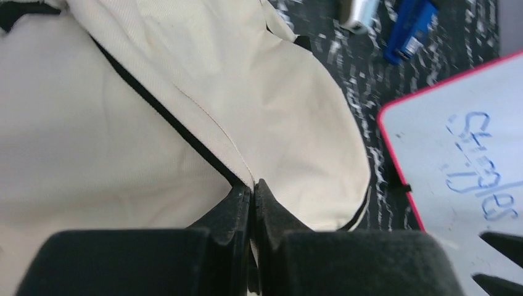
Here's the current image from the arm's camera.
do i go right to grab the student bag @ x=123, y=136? no
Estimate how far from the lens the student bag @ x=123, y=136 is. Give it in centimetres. 22.2 cm
